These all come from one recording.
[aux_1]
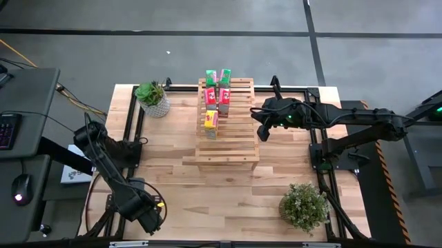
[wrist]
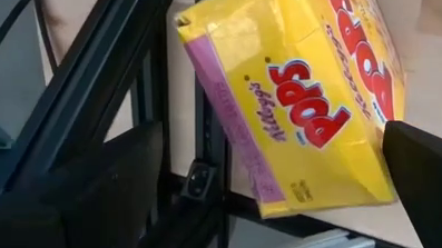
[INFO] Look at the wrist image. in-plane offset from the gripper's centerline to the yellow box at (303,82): right by 0.6 centimetres and up by 1.8 centimetres
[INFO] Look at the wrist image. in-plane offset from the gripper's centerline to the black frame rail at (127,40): left by 5.6 centimetres and up by 2.0 centimetres
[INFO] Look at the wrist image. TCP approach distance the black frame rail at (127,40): 4.0 centimetres
